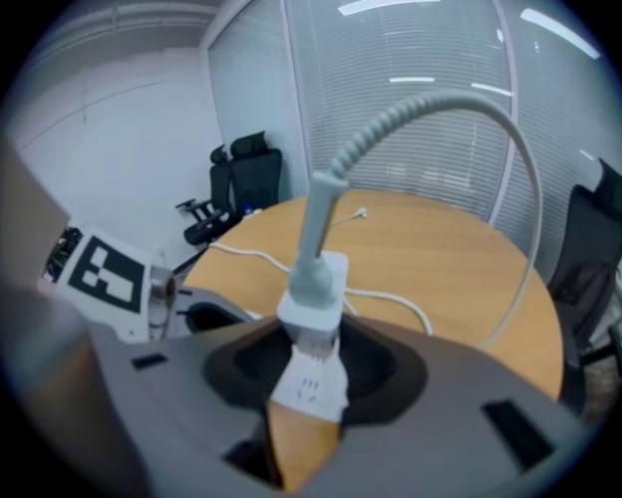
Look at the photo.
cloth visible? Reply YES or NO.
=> NO
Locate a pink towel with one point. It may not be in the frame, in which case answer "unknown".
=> unknown
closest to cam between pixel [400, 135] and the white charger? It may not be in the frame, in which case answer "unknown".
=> the white charger
